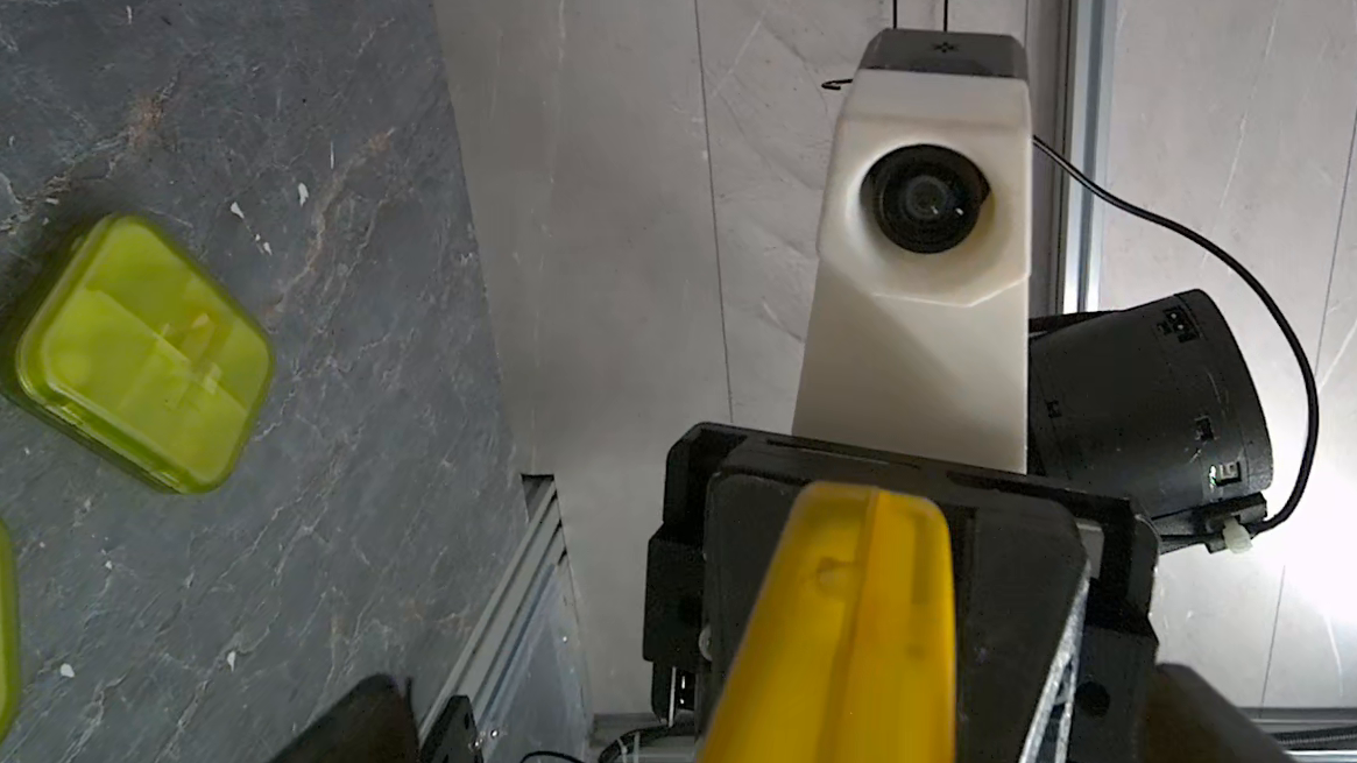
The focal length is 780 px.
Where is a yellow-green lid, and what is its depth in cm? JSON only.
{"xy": [138, 352], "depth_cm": 28.0}
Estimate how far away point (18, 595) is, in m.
0.24
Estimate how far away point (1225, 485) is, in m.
0.21
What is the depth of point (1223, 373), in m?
0.20
